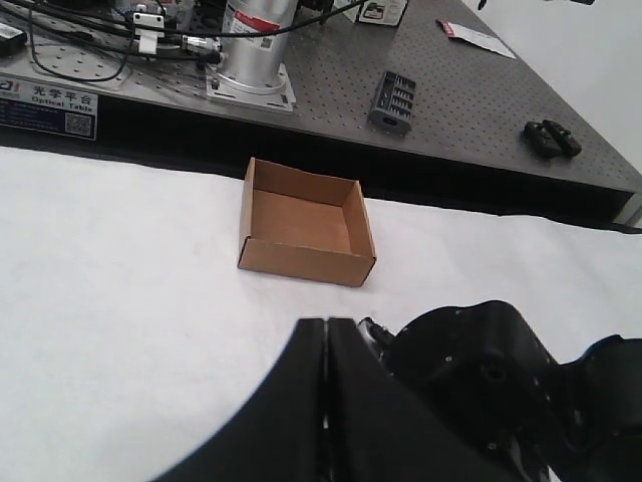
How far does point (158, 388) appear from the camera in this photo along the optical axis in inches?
16.97

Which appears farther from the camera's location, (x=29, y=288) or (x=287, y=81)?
(x=287, y=81)

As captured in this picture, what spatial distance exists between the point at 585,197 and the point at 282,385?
971 millimetres

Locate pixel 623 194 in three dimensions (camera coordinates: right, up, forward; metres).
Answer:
(0.566, 0.048, 0.939)

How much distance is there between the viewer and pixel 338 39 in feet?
3.384

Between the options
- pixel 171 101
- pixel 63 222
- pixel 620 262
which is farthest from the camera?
pixel 620 262

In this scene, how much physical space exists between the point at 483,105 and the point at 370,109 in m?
0.315

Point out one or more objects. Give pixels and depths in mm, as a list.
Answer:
- box (303, 224): 647 mm

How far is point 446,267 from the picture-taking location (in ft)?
2.227

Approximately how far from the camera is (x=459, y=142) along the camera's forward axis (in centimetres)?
85.7

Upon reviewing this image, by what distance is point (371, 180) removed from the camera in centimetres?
79.7

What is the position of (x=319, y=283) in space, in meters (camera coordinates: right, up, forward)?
(-0.003, -0.075, 0.581)

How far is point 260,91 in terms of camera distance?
732mm

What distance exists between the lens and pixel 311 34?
1.004 meters

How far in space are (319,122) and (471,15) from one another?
42.14 inches

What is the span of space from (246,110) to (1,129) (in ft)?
1.020

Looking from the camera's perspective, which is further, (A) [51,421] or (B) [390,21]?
(B) [390,21]

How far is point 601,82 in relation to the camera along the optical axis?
1116mm
